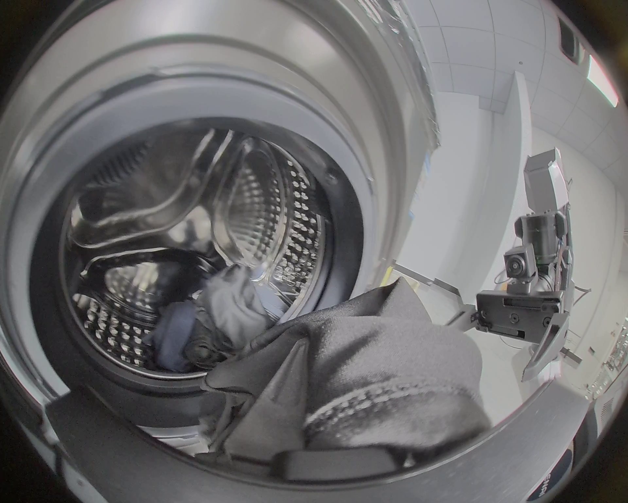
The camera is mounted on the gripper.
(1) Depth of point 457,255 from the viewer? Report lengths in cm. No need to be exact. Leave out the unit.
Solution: 191
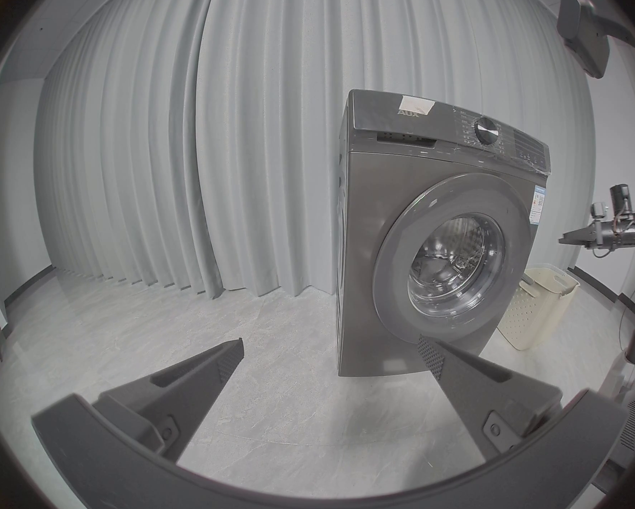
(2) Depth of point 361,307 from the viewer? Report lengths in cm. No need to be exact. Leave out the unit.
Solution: 46
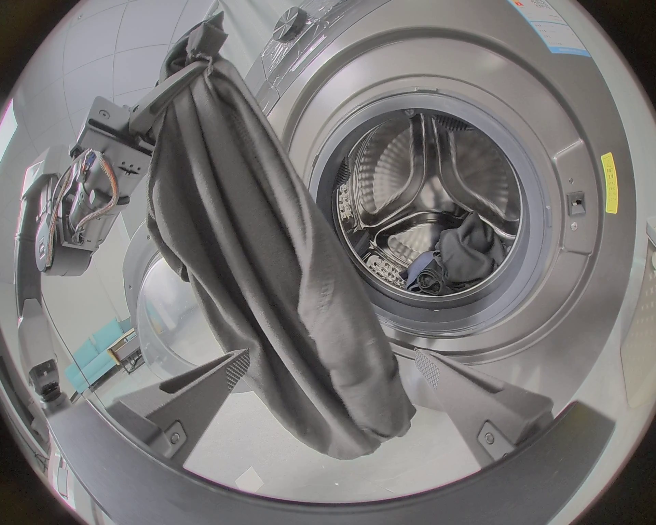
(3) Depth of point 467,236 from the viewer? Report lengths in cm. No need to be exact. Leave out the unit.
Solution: 27
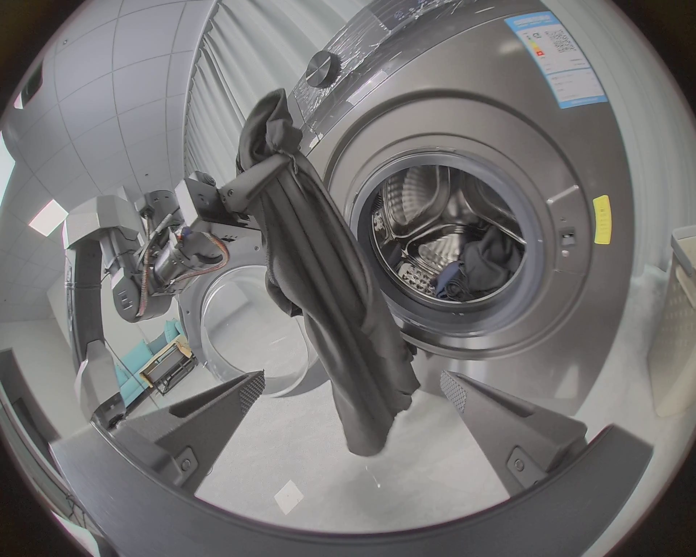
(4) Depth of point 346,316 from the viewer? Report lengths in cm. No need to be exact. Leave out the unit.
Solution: 18
